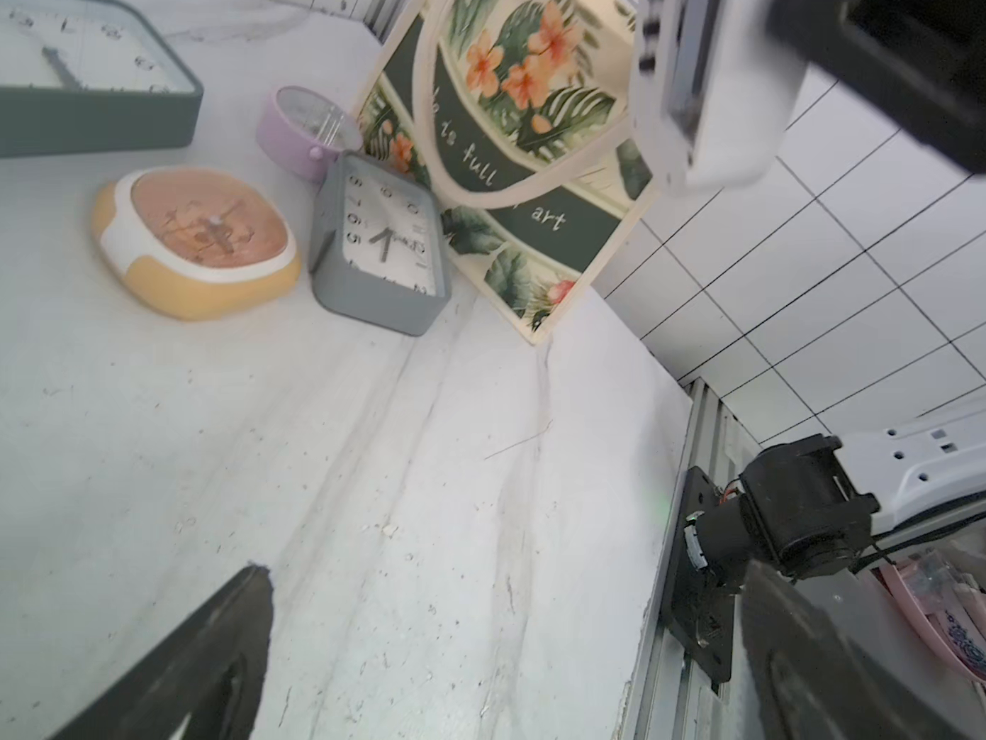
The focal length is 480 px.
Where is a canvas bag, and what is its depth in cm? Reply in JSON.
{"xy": [492, 111], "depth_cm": 39.3}
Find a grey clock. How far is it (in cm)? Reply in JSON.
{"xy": [378, 256], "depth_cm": 35.8}
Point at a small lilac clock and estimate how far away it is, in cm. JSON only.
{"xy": [307, 132], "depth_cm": 42.0}
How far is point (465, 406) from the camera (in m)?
0.381
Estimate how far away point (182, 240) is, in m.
0.266
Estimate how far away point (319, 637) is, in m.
0.230
